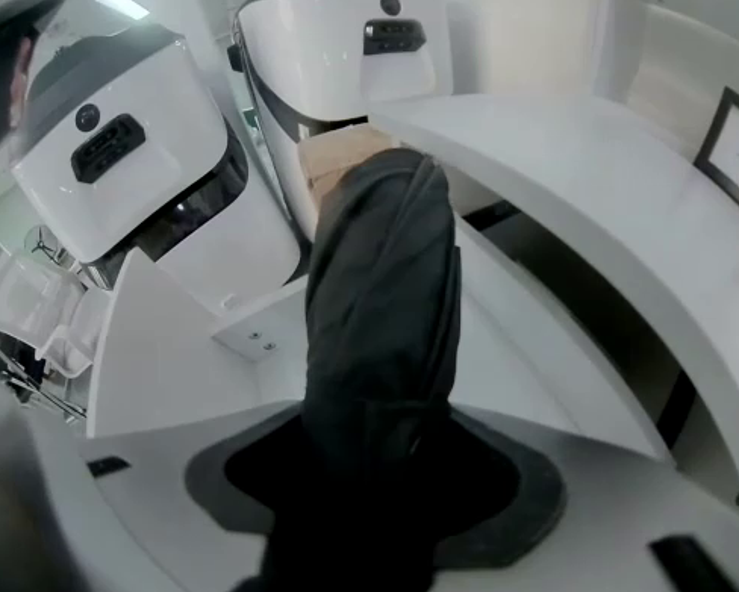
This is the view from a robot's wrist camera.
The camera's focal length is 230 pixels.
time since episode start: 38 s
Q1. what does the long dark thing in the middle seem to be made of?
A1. It looks like folded black fabric.

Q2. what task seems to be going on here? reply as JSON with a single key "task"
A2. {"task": "handling a long dark item at an open white compartment"}

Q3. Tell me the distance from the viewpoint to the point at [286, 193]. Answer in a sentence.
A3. The range from the camera to the point at [286, 193] is 0.733 metres.

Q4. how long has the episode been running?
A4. 38 s

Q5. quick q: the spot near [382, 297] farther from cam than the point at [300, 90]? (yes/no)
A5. No

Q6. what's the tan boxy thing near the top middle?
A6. looks like a cardboard box

